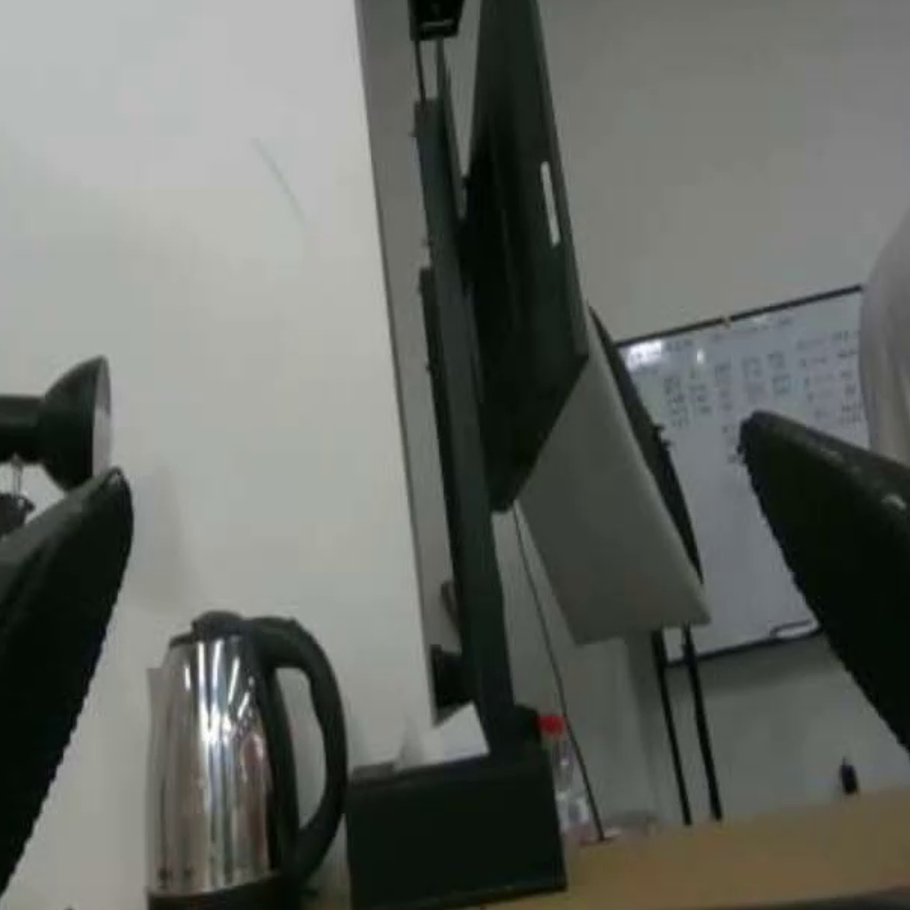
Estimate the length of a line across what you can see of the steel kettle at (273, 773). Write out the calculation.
Real size ≈ 19.4 cm
Edges: (148, 773), (346, 773)
Apparent size = 346 - 148 = 198 px
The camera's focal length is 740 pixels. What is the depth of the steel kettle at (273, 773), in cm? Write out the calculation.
Depth = focal length × real size / apparent size = 740 × 19.4 / 198 = 72.5 cm
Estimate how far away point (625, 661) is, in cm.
276.5
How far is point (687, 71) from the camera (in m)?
3.027
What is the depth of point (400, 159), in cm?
301.4
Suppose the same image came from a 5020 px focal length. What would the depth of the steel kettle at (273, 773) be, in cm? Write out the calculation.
Depth = focal length × real size / apparent size = 5020 × 19.4 / 198 = 491.9 cm
